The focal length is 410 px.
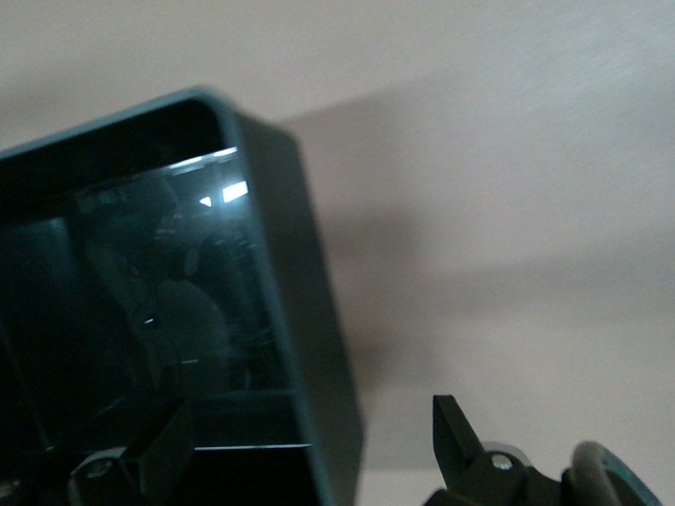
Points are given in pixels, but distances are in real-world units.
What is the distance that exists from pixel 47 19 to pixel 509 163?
0.316 metres

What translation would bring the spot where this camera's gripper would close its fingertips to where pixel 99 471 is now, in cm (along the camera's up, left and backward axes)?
(0.5, 5.0, 6.2)

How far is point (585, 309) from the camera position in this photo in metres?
0.237

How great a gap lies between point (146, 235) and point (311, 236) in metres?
0.128

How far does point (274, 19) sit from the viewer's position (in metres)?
0.241

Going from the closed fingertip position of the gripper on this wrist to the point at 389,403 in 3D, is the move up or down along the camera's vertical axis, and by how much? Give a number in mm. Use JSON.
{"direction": "down", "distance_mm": 43}

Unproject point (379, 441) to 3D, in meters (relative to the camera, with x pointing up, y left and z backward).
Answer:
(-0.133, -0.028, -0.289)

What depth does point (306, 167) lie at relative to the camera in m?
0.257

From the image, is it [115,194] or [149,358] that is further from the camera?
[149,358]

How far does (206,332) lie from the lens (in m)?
0.290

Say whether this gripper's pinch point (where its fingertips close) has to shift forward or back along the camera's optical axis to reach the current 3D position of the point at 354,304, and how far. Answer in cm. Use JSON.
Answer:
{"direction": "forward", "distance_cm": 10.6}

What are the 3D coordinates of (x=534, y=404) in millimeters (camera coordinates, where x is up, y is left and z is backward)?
(-95, -123, -257)

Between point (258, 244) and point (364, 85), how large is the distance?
13.3cm

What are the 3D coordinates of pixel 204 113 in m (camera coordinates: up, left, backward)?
(0.059, 0.057, -0.170)

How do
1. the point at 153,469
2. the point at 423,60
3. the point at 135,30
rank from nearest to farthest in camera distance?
the point at 153,469
the point at 423,60
the point at 135,30

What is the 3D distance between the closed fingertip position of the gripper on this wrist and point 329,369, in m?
0.055

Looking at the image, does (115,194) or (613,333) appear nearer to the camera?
(613,333)

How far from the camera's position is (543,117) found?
0.721 feet

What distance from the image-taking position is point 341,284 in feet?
0.882

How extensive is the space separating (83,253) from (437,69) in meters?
0.276

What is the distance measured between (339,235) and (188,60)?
0.483 ft

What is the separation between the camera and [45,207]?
301 mm

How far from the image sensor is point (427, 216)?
0.246 meters

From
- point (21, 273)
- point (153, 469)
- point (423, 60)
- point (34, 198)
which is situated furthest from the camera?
point (21, 273)

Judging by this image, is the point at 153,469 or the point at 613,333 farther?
the point at 613,333

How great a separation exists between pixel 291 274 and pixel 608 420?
0.219 m

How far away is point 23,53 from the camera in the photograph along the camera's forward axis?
11.20 inches
